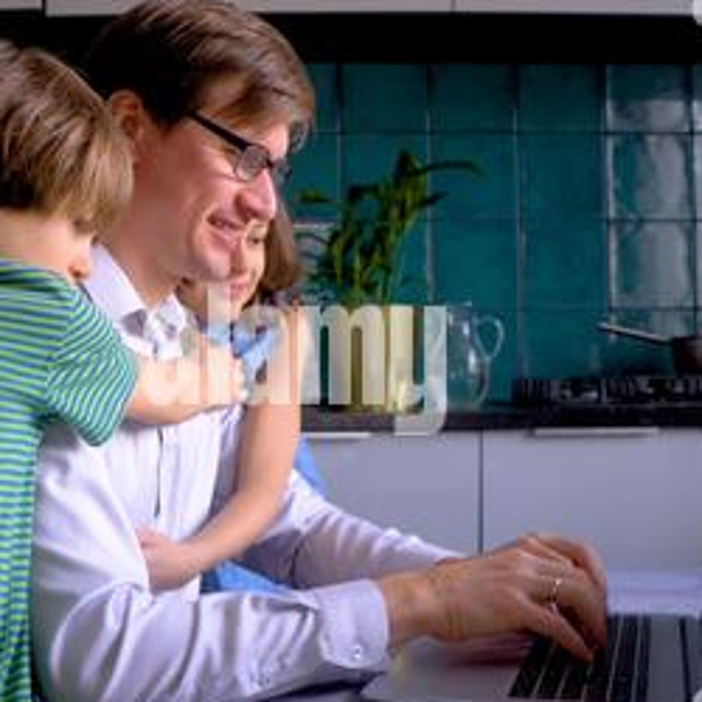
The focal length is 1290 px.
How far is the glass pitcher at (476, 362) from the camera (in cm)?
262.3
